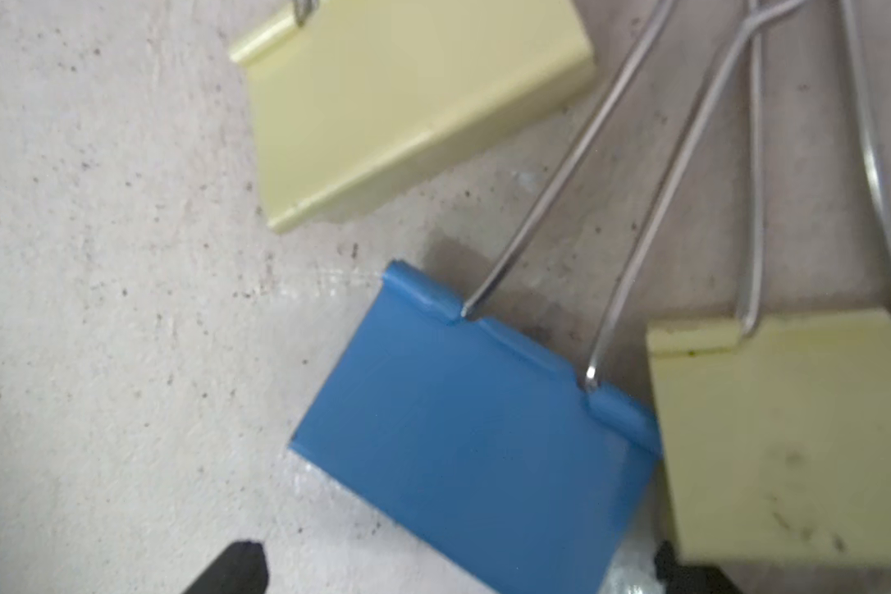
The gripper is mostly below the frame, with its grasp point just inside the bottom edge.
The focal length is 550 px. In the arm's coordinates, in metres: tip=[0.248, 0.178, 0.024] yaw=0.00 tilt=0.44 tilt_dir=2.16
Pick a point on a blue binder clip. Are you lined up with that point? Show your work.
Blue binder clip: pixel (456, 425)
Going straight down, the gripper lands at: (481, 536)
Offset right in the picture ≈ -0.001 m
Offset up in the picture ≈ 0.027 m
Picture right, in the arm's axes = (cos(yaw), sin(yaw)) = (cos(0.00), sin(0.00)) = (1.000, 0.000)
Picture up, in the arm's axes = (-sin(yaw), cos(yaw)) = (0.000, 1.000)
Move = offset right * picture right + offset up * picture up = -0.001 * (1.000, 0.000) + 0.027 * (0.000, 1.000) = (-0.001, 0.027) m
Target = tip + move = (0.248, 0.178) + (-0.001, 0.027) = (0.247, 0.205) m
Distance to move = sqrt((-0.001)^2 + 0.027^2) = 0.027 m
Lined up (within 0.02 m)? 0.027 >= 0.02, so no
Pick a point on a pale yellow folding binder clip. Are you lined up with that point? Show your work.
Pale yellow folding binder clip: pixel (440, 49)
Going straight down, the gripper lands at: (481, 536)
Offset right in the picture ≈ -0.002 m
Offset up in the picture ≈ 0.081 m
Picture right, in the arm's axes = (cos(yaw), sin(yaw)) = (cos(0.00), sin(0.00)) = (1.000, 0.000)
Picture up, in the arm's axes = (-sin(yaw), cos(yaw)) = (0.000, 1.000)
Move = offset right * picture right + offset up * picture up = -0.002 * (1.000, 0.000) + 0.081 * (0.000, 1.000) = (-0.002, 0.081) m
Target = tip + move = (0.248, 0.178) + (-0.002, 0.081) = (0.246, 0.259) m
Distance to move = sqrt((-0.002)^2 + 0.081^2) = 0.081 m
Lined up (within 0.02 m)? 0.081 >= 0.02, so no
